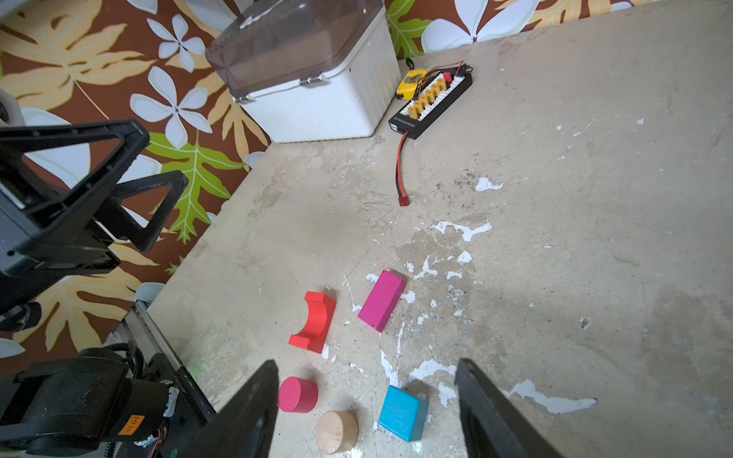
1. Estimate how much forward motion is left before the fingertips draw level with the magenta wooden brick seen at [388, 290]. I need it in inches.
6.7 in
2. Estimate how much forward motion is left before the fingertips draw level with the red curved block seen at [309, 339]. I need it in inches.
5.8 in
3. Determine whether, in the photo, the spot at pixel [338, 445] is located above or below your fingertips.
below
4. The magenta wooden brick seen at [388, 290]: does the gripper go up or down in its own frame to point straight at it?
down
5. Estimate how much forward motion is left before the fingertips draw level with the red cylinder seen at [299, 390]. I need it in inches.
4.2 in
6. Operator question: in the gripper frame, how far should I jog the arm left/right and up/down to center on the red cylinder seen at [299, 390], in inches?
left by 2.6 in; down by 6.8 in
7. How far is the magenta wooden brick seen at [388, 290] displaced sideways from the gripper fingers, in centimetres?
right by 2.8 cm
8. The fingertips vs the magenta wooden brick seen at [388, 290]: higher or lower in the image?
lower
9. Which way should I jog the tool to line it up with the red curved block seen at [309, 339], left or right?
left
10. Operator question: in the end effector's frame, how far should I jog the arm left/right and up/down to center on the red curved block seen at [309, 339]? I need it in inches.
left by 2.4 in; down by 6.0 in
